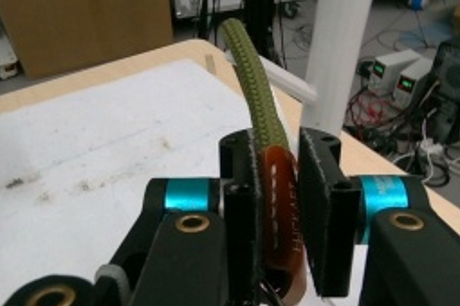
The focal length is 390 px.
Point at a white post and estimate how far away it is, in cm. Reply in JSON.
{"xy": [345, 0], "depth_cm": 14.7}
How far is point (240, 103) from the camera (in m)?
0.507
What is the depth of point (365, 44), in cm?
216.5
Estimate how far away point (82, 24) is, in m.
1.829
